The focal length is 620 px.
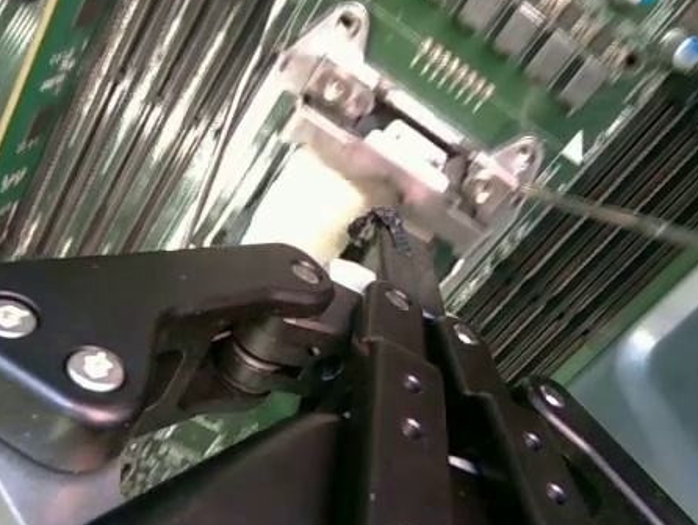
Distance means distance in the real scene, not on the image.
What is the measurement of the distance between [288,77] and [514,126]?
59mm

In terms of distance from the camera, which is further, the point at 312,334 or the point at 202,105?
the point at 202,105

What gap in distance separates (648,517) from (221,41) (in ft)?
0.44

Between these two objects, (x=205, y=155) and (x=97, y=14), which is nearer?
(x=97, y=14)

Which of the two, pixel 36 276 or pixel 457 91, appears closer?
pixel 36 276

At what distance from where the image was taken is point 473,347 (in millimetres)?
124

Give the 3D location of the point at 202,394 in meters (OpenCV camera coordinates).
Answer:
(-0.025, 0.022, 0.104)

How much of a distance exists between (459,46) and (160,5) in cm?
7.1

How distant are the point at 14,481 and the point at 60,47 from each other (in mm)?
101

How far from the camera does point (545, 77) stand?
0.496ft

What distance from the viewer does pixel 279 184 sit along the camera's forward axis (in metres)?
0.16

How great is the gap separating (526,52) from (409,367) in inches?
3.59

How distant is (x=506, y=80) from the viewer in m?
0.16

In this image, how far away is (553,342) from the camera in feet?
0.62

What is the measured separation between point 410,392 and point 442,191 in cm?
7.9

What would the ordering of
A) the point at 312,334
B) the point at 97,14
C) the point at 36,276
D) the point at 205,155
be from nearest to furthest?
the point at 36,276 → the point at 312,334 → the point at 97,14 → the point at 205,155

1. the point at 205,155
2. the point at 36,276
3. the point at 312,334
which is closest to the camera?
the point at 36,276

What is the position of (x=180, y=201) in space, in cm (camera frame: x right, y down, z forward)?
(-4.6, -1.7, 17.1)

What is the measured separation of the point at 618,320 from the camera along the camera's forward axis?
0.19 metres

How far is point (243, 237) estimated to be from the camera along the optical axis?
0.17m

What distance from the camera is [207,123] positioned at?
16.1 cm

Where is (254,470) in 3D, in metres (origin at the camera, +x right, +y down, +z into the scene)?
(-0.011, 0.025, 0.072)

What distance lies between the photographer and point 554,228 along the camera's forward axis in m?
0.17
